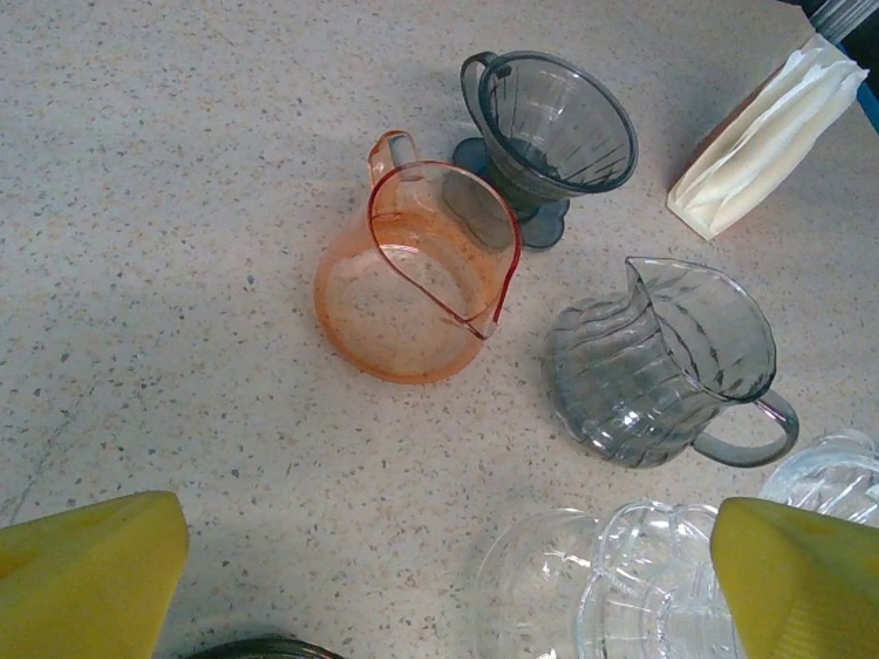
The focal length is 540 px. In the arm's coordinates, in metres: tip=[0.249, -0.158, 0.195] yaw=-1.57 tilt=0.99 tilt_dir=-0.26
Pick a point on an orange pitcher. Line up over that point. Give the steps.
Orange pitcher: pixel (404, 328)
Going straight down, the gripper lands at: (306, 567)
Offset right in the image ≈ 0.042 m
Offset up in the image ≈ 0.130 m
Image right, in the arm's axes = (cos(yaw), sin(yaw)) = (cos(-1.57), sin(-1.57)) = (0.001, -1.000)
Image up, in the arm's axes = (-sin(yaw), cos(yaw)) = (1.000, 0.001)
Move = offset right × image right + offset up × image up = 0.042 × (0.001, -1.000) + 0.130 × (1.000, 0.001) = (0.130, -0.042) m
New position = tip + move = (0.249, -0.158) + (0.130, -0.042) = (0.379, -0.200) m
Distance to move = √(0.130² + (-0.042)²) = 0.137 m
Lined up before moving (within 0.02 m)? 0.137 ≥ 0.02, so no
